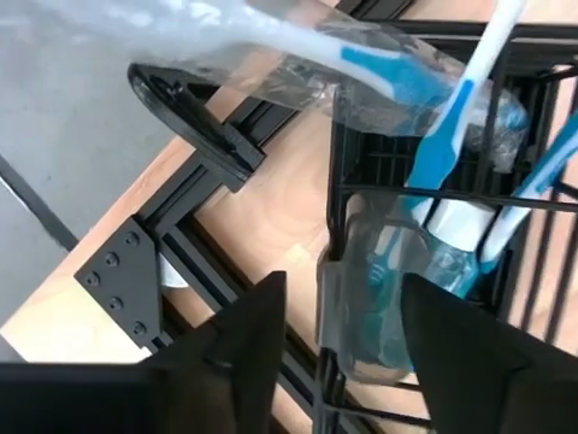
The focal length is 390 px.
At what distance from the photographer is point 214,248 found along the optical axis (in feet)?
0.756

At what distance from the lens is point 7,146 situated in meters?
1.300

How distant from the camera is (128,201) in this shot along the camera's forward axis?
23.6cm

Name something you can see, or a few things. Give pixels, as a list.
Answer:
- clear-wrapped toothbrush (316,54)

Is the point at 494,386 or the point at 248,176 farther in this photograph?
the point at 248,176

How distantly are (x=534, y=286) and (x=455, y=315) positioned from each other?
13.8 cm

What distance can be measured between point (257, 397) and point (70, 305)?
0.826ft

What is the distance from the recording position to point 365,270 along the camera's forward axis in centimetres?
12.4

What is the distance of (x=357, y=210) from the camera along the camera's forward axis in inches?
5.22

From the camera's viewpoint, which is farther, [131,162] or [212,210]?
[131,162]

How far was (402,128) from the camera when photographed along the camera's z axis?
0.341 ft

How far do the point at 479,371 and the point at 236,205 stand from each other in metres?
0.175

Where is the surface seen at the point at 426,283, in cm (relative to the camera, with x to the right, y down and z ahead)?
(3.4, 1.6, 9.3)

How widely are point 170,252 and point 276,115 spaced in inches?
3.80

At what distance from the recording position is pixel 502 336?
0.067 metres

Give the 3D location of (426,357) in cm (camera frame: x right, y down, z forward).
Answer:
(3.1, 3.2, 8.6)

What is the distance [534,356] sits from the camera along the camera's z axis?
60mm

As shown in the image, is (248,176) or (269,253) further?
(269,253)
